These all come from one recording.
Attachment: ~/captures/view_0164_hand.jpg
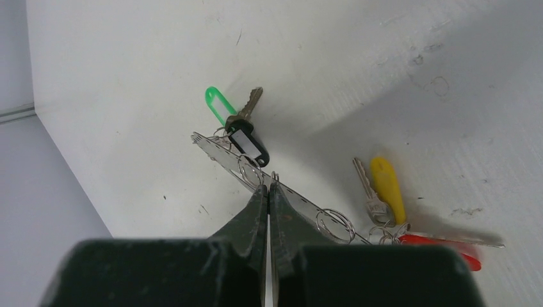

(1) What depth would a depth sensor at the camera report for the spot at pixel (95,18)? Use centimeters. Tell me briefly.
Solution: Looks like 34.5 centimeters.
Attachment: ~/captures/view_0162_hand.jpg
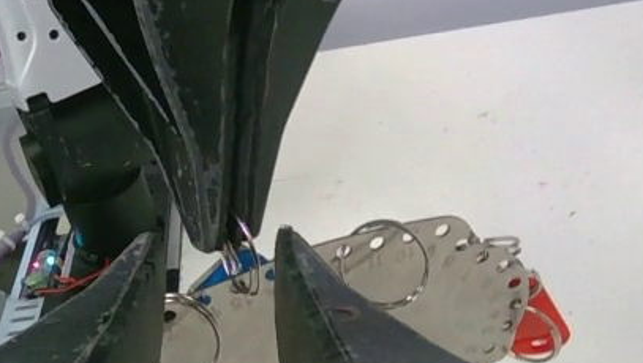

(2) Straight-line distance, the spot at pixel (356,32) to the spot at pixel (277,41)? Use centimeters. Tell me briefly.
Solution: Best guess: 69.1 centimeters.
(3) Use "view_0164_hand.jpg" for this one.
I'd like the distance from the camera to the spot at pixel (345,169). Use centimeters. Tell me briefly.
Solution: Estimated at 20.2 centimeters.
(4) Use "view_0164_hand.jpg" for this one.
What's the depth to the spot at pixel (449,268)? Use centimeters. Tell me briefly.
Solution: 3.1 centimeters, roughly.
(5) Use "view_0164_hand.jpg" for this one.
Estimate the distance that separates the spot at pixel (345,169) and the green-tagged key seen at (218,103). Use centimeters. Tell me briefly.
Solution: Around 13.3 centimeters.
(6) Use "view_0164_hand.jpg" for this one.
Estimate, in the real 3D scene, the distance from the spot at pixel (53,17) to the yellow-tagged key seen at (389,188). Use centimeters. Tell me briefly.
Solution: Just about 54.4 centimeters.
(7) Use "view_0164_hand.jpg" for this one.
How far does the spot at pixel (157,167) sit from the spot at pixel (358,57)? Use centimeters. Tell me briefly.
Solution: Approximately 33.9 centimeters.
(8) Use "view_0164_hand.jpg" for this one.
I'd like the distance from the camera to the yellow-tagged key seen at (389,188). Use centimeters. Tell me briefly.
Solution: 18.2 centimeters, roughly.
